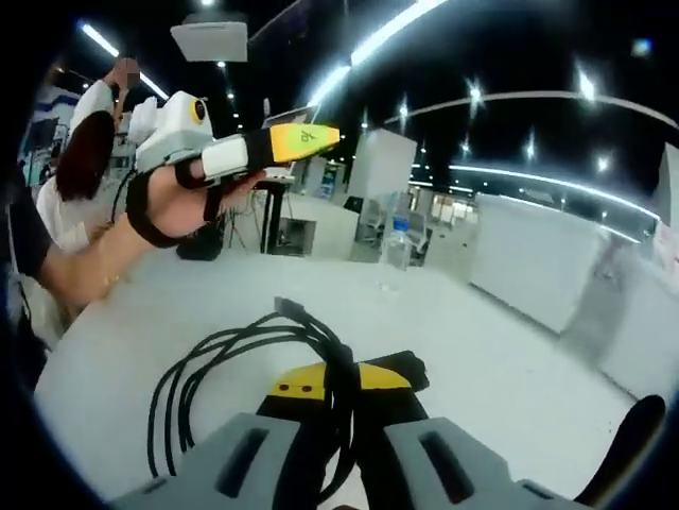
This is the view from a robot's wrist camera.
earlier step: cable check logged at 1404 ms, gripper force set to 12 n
So how far away from us is pixel [473, 407] in this picture? (Unit: cm) 17.2 cm
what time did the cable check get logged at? 1404 ms
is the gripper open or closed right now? it looks closed around the bundled black cable.
The white table @ [499, 351] is how far from the camera? (Unit: cm) 28.5 cm
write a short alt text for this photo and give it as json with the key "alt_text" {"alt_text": "fisheye view of a gripper over a white table with a bundled black cable, a clear bottle with a blue cap, and a hand wearing a strapped-on device"}
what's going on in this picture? a gripper with yellow and black tips is at a bundled black cable over a white table, while a hand with a similar yellow-tipped device strapped on reaches in from the left in a bright indoor space.
What's the z-distance of pixel [243, 171] from the camera? (Unit: cm) 14.3 cm
Is pixel [363, 154] less than 1000 cm from the camera? Yes or no? yes
